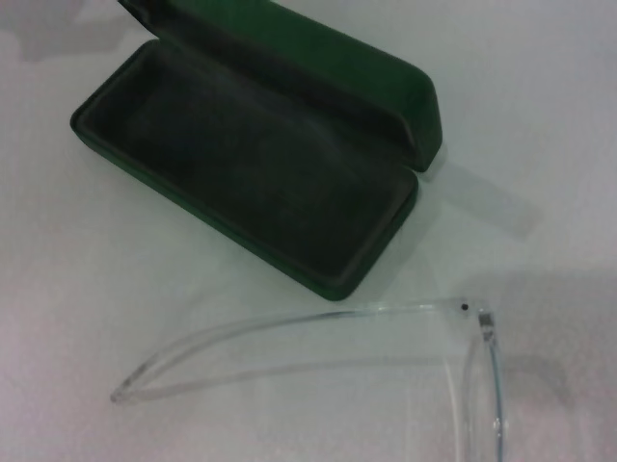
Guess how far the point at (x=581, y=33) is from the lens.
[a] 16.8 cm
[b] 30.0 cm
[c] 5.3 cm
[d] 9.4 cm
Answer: b
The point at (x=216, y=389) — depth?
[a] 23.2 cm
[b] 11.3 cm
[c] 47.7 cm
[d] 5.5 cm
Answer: a
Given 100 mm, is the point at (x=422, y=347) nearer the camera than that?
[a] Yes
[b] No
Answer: b
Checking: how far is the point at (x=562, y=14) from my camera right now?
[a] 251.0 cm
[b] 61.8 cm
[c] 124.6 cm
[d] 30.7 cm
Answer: d
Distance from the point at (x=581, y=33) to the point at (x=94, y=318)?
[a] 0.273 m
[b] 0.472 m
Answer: a
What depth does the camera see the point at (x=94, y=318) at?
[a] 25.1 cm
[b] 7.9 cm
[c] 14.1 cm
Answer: a
